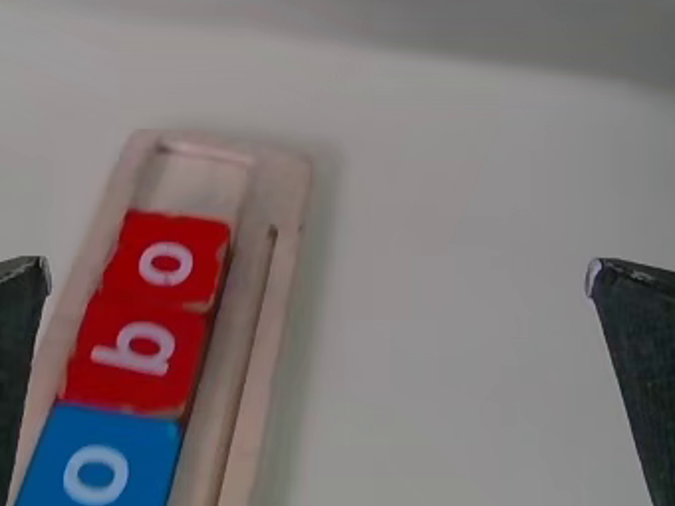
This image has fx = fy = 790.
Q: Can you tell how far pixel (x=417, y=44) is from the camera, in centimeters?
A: approx. 29.0 cm
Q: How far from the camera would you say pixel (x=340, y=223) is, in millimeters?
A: approx. 232 mm
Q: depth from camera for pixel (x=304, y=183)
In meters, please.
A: approx. 0.236 m
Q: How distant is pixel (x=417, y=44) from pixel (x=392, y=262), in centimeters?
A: approx. 10.3 cm
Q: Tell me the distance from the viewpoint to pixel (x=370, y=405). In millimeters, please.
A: approx. 200 mm
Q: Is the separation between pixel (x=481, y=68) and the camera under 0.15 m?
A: nope
